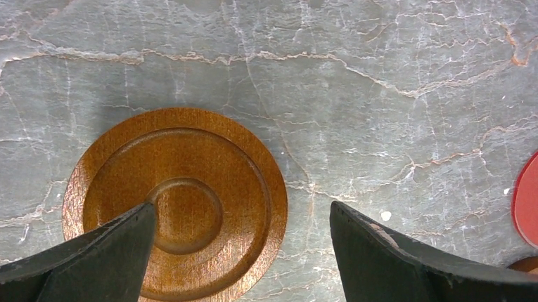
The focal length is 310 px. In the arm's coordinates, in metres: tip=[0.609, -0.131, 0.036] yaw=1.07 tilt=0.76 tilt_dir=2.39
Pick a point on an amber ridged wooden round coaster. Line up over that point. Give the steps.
Amber ridged wooden round coaster: at (178, 158)
Where the gripper would land: (237, 203)
Offset right in the picture ≈ -0.028 m
Offset up in the picture ≈ 0.024 m
Picture right, in the arm's axes = (cos(yaw), sin(yaw)) = (cos(1.07), sin(1.07)) = (0.480, 0.877)
Picture up, in the arm's axes = (-sin(yaw), cos(yaw)) = (-0.877, 0.480)
Move = offset right * picture right + offset up * picture up = -0.028 * (0.480, 0.877) + 0.024 * (-0.877, 0.480) = (-0.034, -0.013) m
Goal = tip + move = (0.609, -0.131) + (-0.034, -0.013) = (0.575, -0.144) m
Length of the move = sqrt((-0.034)^2 + (-0.013)^2) = 0.036 m
Lined up already (within 0.02 m)? 0.036 >= 0.02, so no
